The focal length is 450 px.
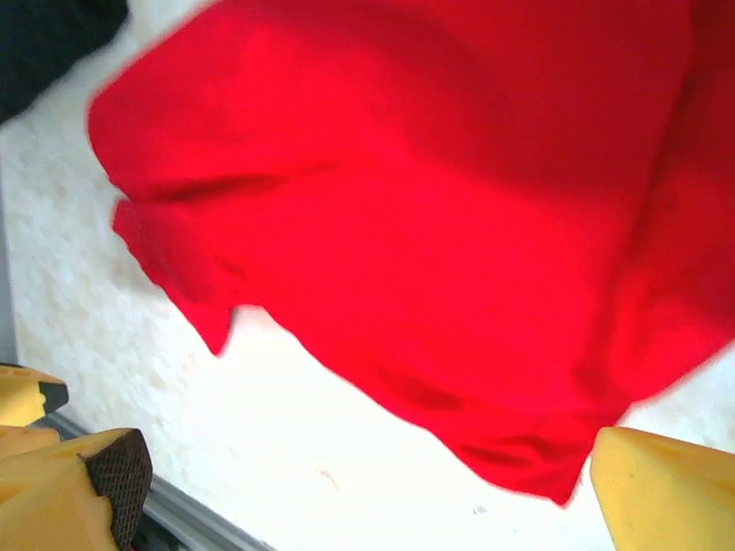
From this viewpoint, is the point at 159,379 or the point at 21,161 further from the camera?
the point at 21,161

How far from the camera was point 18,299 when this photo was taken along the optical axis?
0.573 m

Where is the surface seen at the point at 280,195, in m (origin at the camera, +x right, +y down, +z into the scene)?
(-0.048, -0.047, 0.249)

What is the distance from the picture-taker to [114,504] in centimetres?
8.3

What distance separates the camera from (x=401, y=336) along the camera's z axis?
8.94 inches

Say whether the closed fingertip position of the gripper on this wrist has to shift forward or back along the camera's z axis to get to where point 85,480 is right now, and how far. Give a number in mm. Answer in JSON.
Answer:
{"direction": "back", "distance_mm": 18}

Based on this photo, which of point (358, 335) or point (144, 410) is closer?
point (358, 335)

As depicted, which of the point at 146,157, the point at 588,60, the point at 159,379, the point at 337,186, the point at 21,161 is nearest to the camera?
the point at 588,60

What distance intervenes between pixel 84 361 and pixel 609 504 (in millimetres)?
538

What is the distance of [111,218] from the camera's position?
1.350 ft

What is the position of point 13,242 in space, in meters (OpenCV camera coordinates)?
(-0.444, -0.047, 0.560)

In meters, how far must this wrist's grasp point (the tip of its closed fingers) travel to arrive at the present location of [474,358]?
0.121

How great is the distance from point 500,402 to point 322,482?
0.535ft

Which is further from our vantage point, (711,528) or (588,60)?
(588,60)

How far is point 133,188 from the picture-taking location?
0.323 meters

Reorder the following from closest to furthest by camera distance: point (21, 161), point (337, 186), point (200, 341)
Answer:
point (337, 186) < point (200, 341) < point (21, 161)

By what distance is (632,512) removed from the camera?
8.1 centimetres

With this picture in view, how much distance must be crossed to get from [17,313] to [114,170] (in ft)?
1.266

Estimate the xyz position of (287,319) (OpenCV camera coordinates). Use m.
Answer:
(-0.049, 0.024, 0.278)

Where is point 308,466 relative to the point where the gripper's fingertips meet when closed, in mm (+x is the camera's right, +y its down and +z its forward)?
(-42, 94, 220)

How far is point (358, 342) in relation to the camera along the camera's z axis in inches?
9.79

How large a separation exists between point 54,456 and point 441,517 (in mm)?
230

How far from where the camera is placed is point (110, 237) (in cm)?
42.5

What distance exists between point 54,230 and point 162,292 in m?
0.207

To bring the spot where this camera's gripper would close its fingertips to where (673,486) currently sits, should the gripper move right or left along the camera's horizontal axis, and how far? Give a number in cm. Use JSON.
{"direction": "right", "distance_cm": 4.7}

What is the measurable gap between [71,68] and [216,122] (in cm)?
26.3

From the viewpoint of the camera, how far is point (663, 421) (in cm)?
19.0
